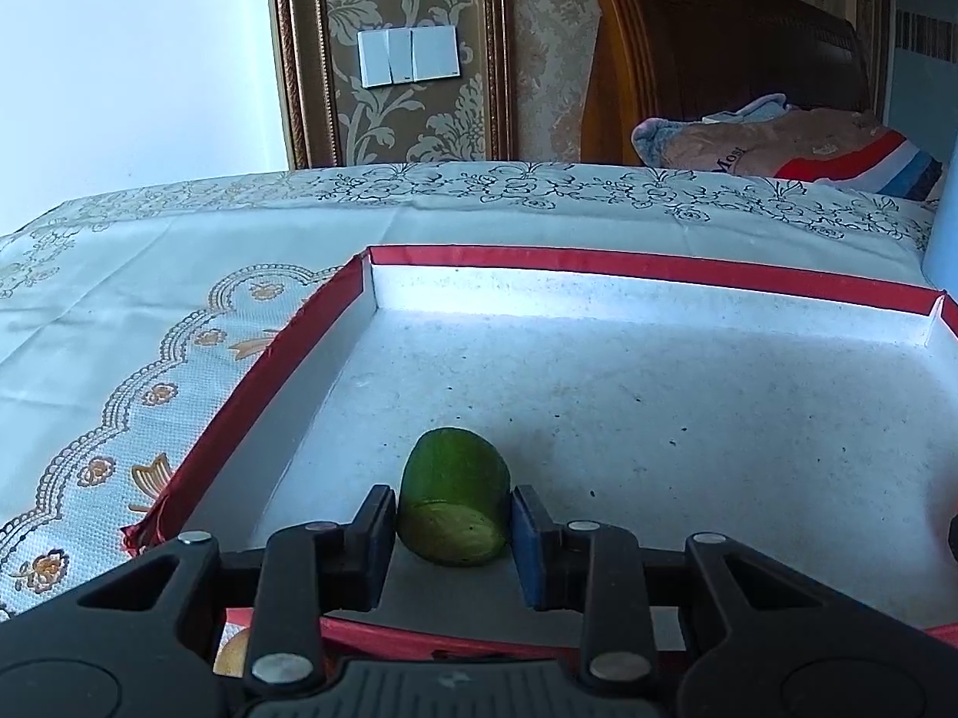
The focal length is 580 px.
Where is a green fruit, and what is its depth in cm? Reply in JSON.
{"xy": [452, 517], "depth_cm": 13.8}
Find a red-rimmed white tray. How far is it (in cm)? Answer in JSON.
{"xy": [819, 420], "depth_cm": 20.3}
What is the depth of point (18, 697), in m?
0.043
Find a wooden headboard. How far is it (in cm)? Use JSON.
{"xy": [691, 39], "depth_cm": 107.4}
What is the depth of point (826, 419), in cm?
20.3
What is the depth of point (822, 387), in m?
0.219
